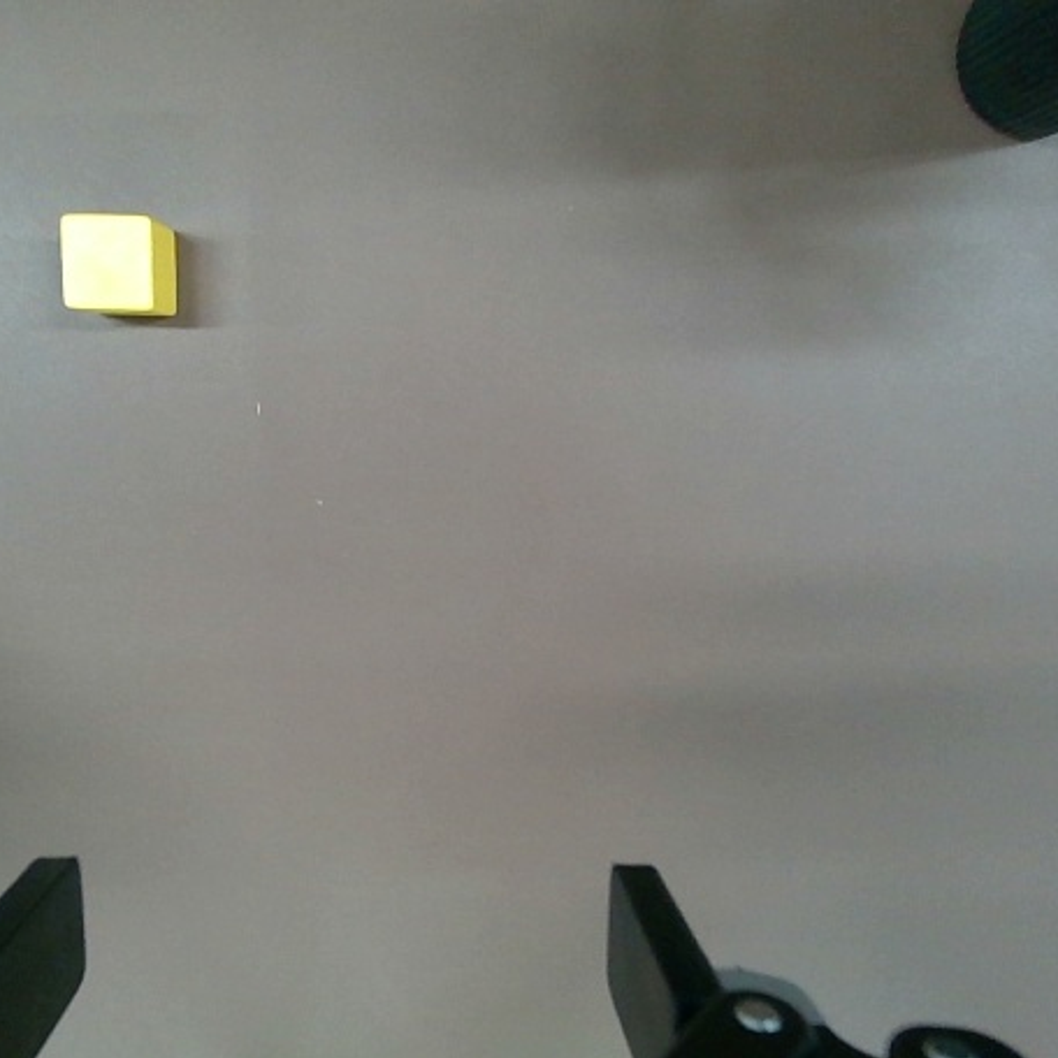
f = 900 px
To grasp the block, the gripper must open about 2.5 inches.
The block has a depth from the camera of 19.1 inches.
